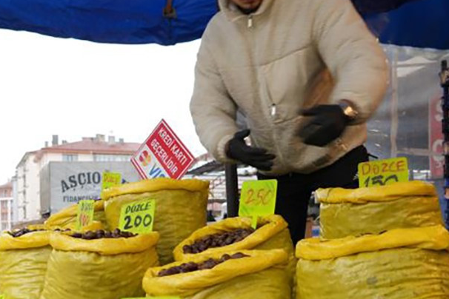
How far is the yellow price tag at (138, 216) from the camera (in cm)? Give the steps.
Edge pixels: (119, 216), (154, 216)
Actual size ≈ 15.1 cm
Size in pixels = 154 - 119 = 35 px
Focal length ≈ 630 px
Distance = focal length * actual size / size in pixels = 630 * 15.1 / 35 = 271.8 cm
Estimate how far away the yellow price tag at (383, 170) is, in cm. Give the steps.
Edge pixels: (356, 175), (409, 169)
Actual size ≈ 19.8 cm
Size in pixels = sqrt((409 - 356)^2 + (175 - 169)^2) = 53 px
Distance = focal length * actual size / size in pixels = 630 * 19.8 / 53 = 235.4 cm
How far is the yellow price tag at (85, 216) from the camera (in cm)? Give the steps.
Edge pixels: (84, 199), (83, 229)
Actual size ≈ 14.2 cm
Size in pixels = sqrt((84 - 83)^2 + (229 - 199)^2) = 30 px
Distance = focal length * actual size / size in pixels = 630 * 14.2 / 30 = 298.2 cm
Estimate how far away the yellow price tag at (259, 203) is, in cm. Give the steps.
Edge pixels: (254, 180), (254, 227)
Actual size ≈ 20.0 cm
Size in pixels = 227 - 180 = 47 px
Distance = focal length * actual size / size in pixels = 630 * 20.0 / 47 = 268.1 cm
